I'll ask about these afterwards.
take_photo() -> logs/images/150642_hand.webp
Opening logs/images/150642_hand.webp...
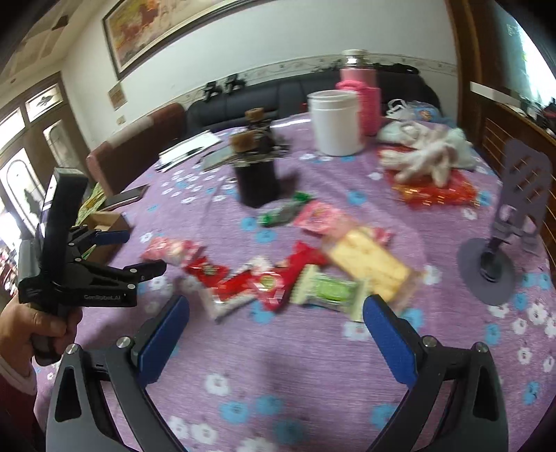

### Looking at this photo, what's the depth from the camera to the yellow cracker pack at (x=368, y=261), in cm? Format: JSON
{"result_cm": 15.5}

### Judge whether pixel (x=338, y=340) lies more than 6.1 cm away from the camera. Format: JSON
{"result": true}

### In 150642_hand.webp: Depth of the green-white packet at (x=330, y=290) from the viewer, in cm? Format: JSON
{"result_cm": 14.9}

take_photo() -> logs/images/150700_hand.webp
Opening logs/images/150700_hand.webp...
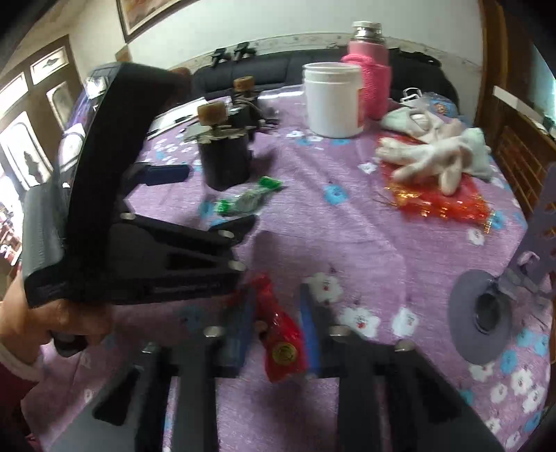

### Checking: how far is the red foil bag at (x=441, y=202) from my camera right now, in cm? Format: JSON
{"result_cm": 15.1}

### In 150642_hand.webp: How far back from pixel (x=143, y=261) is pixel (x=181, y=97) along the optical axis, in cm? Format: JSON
{"result_cm": 126.2}

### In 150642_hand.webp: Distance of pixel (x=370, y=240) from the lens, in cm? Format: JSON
{"result_cm": 16.4}

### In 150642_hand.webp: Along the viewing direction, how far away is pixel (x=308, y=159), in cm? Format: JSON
{"result_cm": 34.5}

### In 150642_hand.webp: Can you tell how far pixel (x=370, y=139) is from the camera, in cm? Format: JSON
{"result_cm": 35.3}

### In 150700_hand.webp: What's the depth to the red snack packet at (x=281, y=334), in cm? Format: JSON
{"result_cm": 10.5}

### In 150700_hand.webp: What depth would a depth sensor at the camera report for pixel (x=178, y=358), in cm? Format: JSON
{"result_cm": 6.5}

